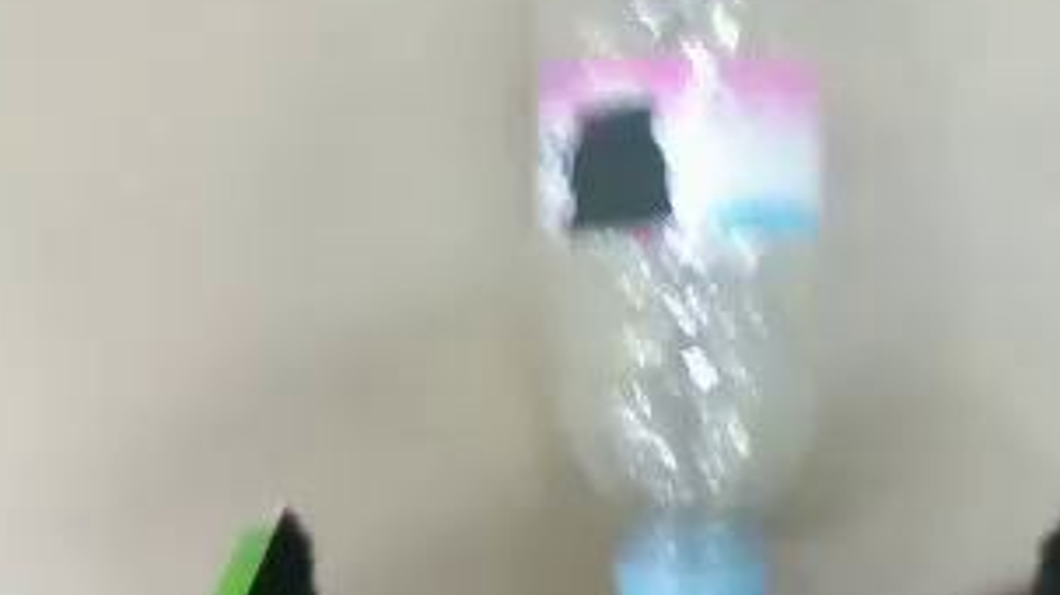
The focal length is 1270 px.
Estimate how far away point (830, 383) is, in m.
0.29
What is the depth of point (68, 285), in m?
0.31
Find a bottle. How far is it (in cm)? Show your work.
Location: (676, 85)
Edge pixels: (543, 218), (816, 218)
Size in pixels = 816 − 543 = 273 px
Real size ≈ 5.4 cm
Distance from the camera = focal length × real size / size in pixels = 1270 × 5.4 / 273 = 25.1 cm
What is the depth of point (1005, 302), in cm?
28.2
